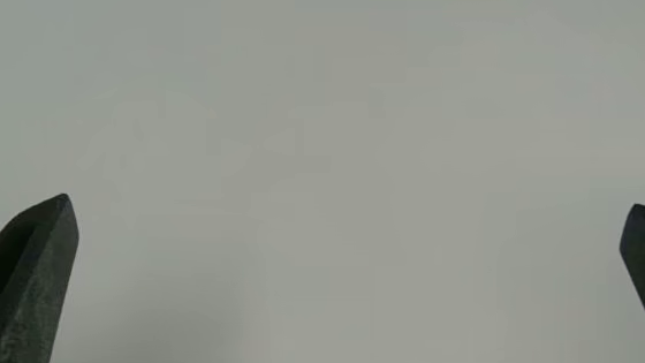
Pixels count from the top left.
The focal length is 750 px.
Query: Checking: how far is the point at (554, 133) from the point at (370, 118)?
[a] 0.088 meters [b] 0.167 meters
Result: a
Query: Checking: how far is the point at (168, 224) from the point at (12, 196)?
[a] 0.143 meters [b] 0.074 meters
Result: b
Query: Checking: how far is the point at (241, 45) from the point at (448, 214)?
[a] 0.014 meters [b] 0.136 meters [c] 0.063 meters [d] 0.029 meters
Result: b
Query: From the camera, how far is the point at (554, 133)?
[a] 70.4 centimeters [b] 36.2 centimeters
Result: b
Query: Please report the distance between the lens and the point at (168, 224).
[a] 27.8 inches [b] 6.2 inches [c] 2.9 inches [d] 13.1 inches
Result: d
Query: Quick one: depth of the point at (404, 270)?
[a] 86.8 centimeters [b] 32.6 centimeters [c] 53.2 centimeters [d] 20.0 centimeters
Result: b
